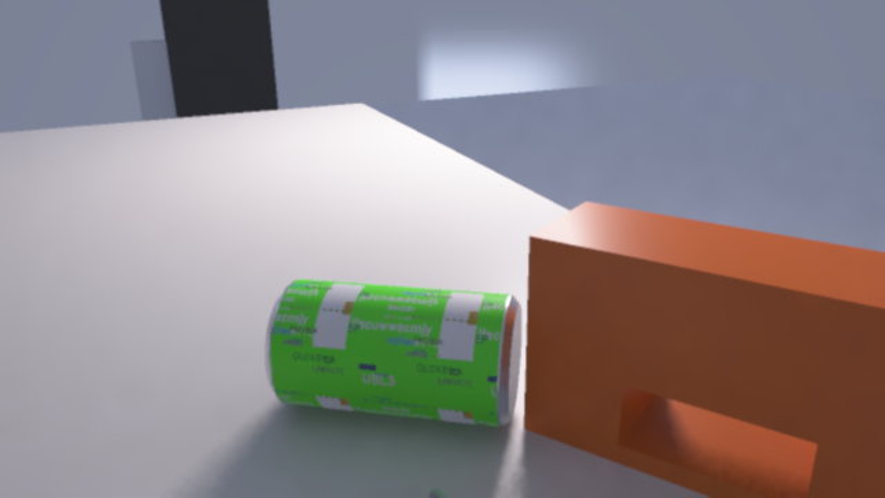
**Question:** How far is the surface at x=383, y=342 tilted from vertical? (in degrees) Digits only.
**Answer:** 35

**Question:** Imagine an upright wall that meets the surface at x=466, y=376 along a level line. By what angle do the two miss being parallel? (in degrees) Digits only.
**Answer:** 13

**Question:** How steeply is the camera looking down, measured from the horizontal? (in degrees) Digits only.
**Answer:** 21

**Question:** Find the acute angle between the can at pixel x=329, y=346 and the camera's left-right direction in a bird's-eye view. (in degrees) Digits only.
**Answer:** 12

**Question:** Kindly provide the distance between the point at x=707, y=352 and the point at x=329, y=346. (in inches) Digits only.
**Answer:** 6.7

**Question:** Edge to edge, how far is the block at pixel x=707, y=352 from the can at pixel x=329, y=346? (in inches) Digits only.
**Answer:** 0.2

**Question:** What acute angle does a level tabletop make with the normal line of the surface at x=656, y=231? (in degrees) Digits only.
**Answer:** 90

